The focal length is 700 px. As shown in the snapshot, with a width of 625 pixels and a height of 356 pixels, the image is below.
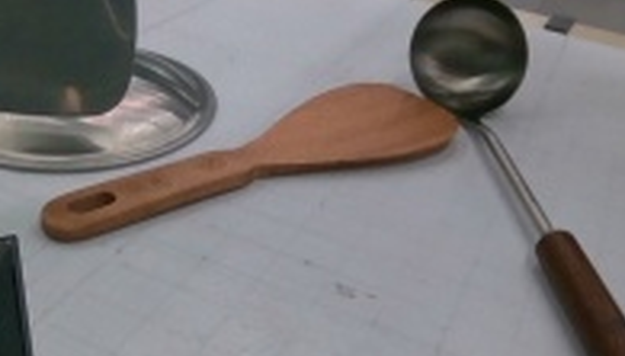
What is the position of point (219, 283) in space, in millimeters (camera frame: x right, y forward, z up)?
(-35, 261, -40)

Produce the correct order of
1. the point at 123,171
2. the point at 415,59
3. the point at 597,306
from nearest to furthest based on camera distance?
1. the point at 597,306
2. the point at 123,171
3. the point at 415,59

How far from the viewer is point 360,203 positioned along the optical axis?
322 mm

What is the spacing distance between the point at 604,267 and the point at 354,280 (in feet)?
0.370

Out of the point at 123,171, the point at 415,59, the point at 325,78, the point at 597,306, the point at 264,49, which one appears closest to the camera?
the point at 597,306

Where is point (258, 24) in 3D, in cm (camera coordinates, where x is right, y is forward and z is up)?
(-4.0, 51.4, 11.1)

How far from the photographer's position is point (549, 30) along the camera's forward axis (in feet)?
2.016

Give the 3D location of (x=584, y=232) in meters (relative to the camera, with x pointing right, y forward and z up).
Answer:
(0.126, 0.324, -0.026)

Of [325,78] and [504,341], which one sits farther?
[325,78]

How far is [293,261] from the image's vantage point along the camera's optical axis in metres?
0.278

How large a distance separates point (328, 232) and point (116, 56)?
0.115m

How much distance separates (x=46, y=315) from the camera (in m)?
0.234

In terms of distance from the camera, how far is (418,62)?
40.8cm

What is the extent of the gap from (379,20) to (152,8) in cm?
17.5

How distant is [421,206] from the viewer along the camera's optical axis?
0.325m

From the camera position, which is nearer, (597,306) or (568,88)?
(597,306)

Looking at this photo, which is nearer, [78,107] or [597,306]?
[597,306]

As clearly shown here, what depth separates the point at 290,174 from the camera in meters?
0.335

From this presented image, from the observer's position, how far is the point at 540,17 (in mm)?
639

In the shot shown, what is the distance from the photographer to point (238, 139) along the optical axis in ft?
1.187

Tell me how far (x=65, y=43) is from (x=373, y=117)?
165 mm

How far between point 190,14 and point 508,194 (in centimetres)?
28.2

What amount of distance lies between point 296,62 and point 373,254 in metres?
0.204
